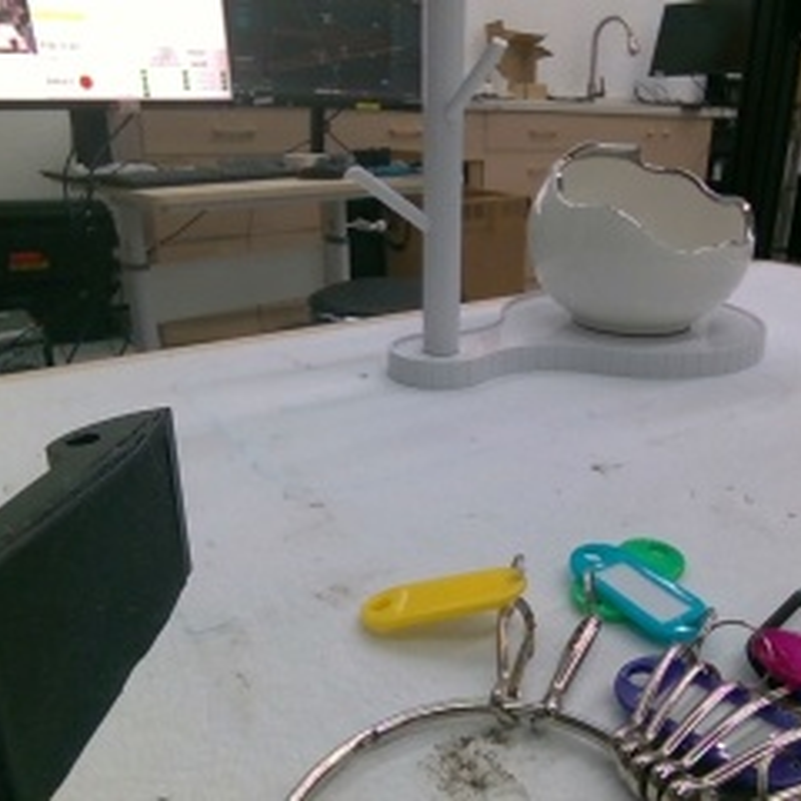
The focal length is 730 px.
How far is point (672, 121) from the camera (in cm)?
273.0
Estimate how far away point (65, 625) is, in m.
0.06
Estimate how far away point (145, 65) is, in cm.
159.4
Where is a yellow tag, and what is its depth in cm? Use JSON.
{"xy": [438, 599], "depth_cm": 20.5}
